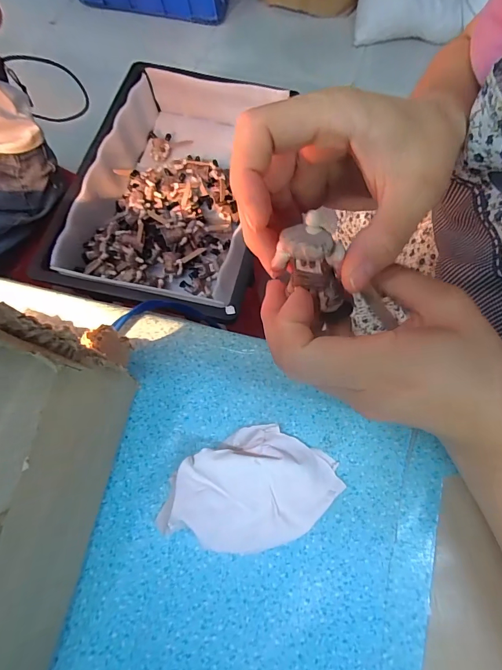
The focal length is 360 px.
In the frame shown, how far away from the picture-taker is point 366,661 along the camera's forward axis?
0.655ft

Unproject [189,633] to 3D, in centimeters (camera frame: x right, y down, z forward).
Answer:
(-3.3, 17.7, 22.1)

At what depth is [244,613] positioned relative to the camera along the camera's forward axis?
8.60 inches

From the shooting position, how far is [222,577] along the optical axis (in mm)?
227

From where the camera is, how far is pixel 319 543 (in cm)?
22.4

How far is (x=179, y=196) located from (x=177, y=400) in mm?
523

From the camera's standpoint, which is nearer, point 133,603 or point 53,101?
point 133,603

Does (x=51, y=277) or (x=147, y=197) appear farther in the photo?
(x=147, y=197)

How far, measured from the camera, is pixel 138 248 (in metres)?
0.64

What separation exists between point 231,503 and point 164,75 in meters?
0.76

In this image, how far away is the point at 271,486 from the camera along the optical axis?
21.9 cm

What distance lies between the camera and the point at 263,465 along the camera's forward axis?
0.716 ft

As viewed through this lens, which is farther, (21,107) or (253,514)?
(21,107)

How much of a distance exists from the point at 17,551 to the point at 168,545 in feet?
0.27

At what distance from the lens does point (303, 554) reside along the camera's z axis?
0.22 metres

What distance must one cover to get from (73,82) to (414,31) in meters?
1.47

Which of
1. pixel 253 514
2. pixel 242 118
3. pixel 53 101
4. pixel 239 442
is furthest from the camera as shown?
pixel 53 101

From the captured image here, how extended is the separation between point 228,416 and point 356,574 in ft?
0.42

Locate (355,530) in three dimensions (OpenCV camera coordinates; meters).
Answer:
(0.069, 0.125, 0.222)

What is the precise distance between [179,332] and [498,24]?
311 millimetres

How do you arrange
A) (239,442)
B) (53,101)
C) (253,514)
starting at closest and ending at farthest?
(253,514), (239,442), (53,101)

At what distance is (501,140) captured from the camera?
179mm

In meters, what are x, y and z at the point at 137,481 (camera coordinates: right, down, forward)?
(-0.071, 0.096, 0.253)
